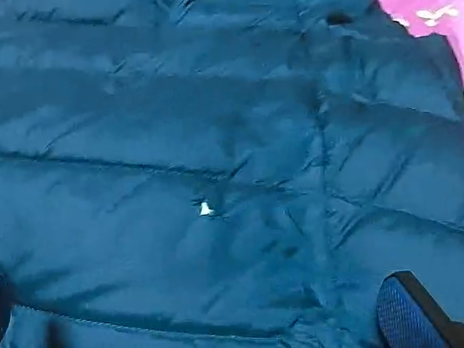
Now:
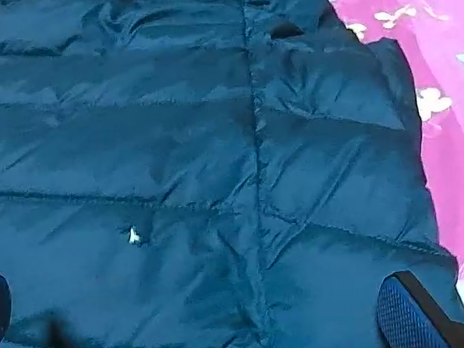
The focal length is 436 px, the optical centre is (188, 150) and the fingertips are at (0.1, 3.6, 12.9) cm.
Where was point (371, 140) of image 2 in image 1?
[432, 129]
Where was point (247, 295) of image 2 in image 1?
[313, 275]
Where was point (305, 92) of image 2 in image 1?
[364, 78]
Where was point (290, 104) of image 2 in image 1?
[351, 89]
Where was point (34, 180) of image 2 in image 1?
[95, 147]
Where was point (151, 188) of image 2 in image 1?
[221, 161]
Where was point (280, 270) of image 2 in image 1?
[346, 251]
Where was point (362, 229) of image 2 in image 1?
[425, 214]
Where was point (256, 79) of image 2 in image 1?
[317, 62]
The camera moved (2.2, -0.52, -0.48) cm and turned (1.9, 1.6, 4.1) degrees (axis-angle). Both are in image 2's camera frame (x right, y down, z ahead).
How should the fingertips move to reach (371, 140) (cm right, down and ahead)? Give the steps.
Same point in image 1: (432, 129)
Lens distortion: too large to triangulate
Depth ≈ 16.7 cm
Right of the camera ≈ 7.5 cm
Down from the camera ≈ -0.4 cm
From the fingertips = (right, down, depth) - fingertips = (7.5, -0.4, 16.7) - (0.1, 3.6, 12.9) = (7.4, -4.0, 3.8) cm
Between the fingers? no
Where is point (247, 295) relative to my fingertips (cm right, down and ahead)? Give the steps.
Same point in image 1: (313, 275)
Lens distortion: too large to triangulate
Depth ≈ 13.2 cm
Right of the camera ≈ 1.9 cm
Down from the camera ≈ 4.6 cm
From the fingertips = (right, down, depth) - fingertips = (1.9, 4.6, 13.2) - (0.1, 3.6, 12.9) = (1.8, 1.0, 0.3) cm
Between the fingers? yes
